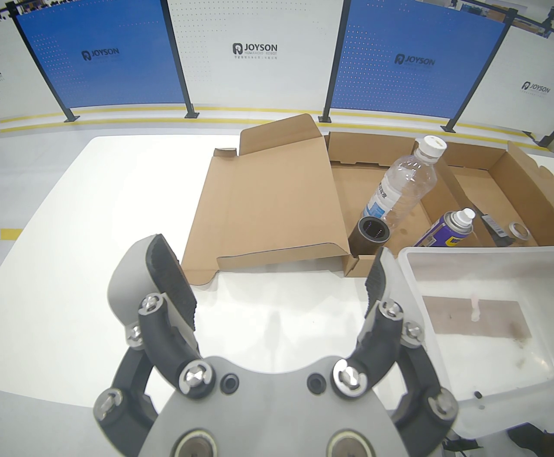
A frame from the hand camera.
the spot at pixel (60, 355) range from camera (inches): 10.5
more remote of the spot at pixel (481, 307) and the spot at pixel (64, 238): spot at pixel (64, 238)
the spot at pixel (481, 408) distance to camera (inches): 9.4
